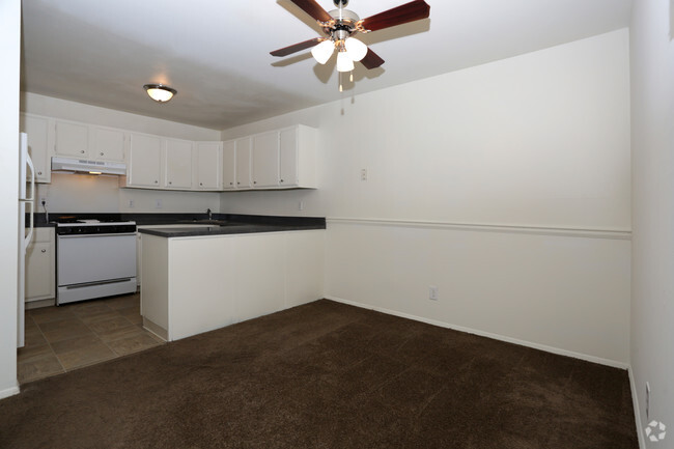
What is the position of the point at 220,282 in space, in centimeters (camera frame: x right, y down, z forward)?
(-108, 54, 314)

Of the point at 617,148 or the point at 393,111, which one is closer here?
the point at 617,148

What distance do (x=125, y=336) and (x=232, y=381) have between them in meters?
1.39

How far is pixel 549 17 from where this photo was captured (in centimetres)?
225

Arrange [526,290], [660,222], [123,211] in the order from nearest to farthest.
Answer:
[660,222] < [526,290] < [123,211]

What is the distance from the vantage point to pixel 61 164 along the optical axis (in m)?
3.88

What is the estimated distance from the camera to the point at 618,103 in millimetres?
2387

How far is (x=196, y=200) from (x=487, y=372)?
4.91m

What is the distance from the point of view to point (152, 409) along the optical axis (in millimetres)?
1884

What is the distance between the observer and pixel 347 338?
293 centimetres

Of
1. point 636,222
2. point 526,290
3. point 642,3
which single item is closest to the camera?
point 642,3

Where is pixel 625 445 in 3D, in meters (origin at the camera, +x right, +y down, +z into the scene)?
(1.38, 1.06, 1.62)

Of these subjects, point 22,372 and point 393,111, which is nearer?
point 22,372

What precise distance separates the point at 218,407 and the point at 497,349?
2.11 meters

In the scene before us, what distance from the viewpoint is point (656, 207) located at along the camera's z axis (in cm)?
134

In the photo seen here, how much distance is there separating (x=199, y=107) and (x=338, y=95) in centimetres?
186

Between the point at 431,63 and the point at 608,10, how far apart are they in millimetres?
1220

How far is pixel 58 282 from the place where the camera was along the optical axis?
3.80 meters

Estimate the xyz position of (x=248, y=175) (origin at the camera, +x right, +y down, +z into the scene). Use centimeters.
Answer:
(-124, -68, 473)

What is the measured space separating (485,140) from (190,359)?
9.82 feet

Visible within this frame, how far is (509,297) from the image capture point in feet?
9.39

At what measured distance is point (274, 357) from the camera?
2.55 meters

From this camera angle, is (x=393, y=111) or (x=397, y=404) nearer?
(x=397, y=404)
